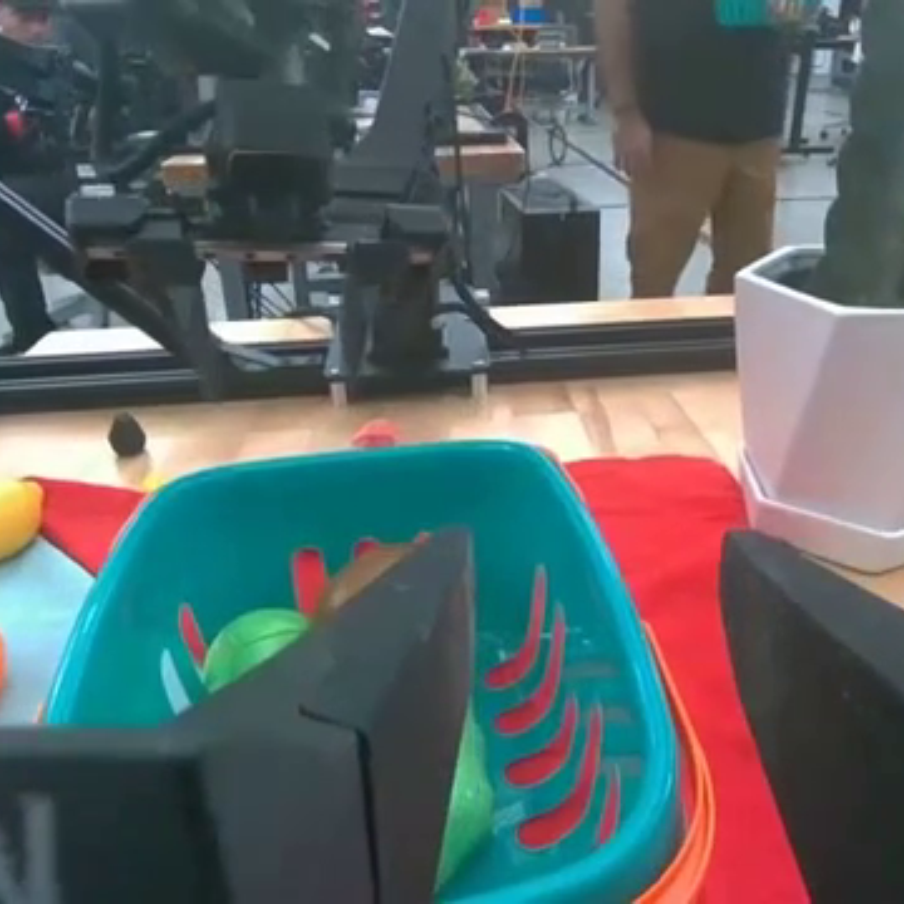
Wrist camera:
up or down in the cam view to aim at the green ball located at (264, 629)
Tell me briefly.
Down, in the image.

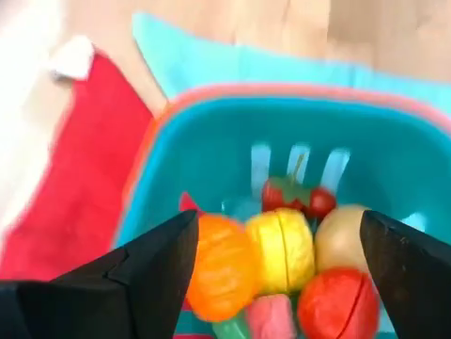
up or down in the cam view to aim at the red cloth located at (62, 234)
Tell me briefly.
Down, in the image.

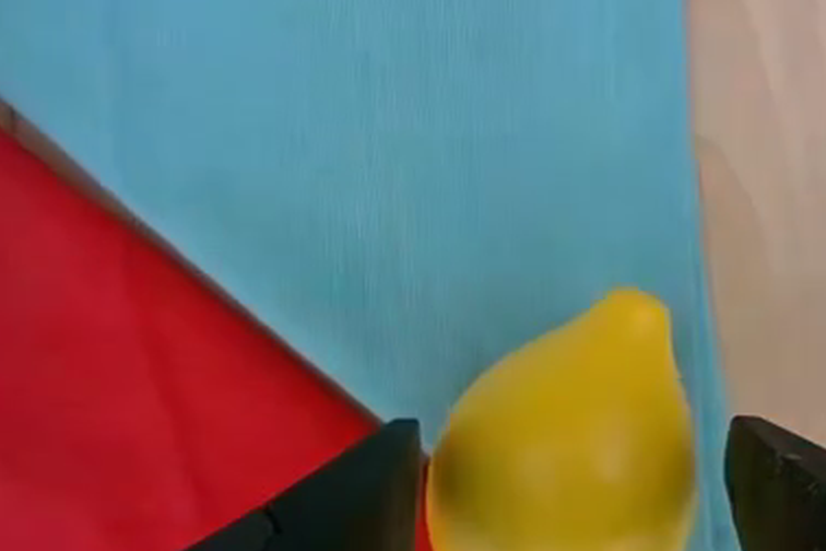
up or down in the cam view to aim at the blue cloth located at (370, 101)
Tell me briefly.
Up, in the image.

